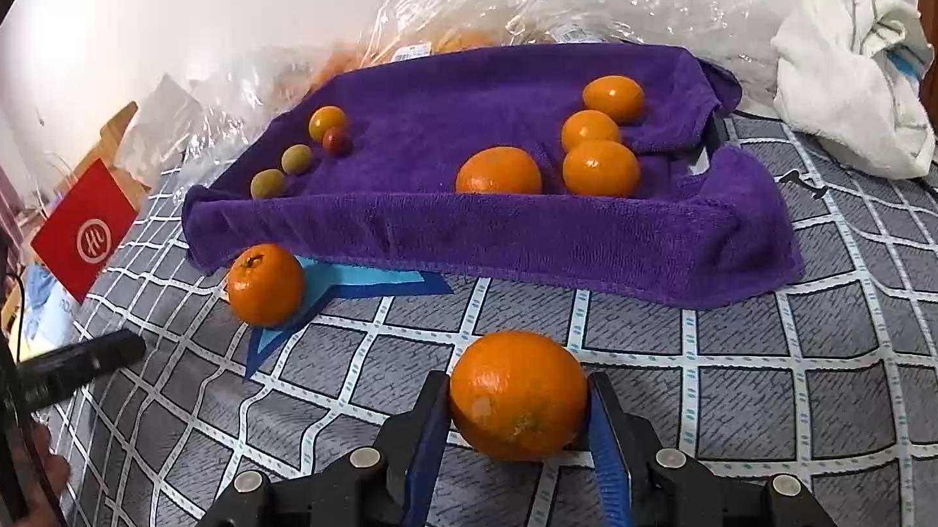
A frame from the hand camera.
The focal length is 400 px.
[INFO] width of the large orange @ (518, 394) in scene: 38 mm
